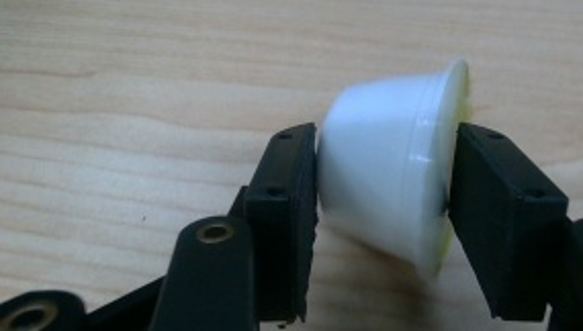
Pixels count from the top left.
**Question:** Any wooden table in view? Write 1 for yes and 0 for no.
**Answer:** 1

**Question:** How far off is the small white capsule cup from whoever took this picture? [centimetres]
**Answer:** 8.7 cm

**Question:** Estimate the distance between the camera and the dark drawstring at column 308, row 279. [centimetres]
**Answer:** I'd need a view that shows the dark drawstring, and this one doesn't.

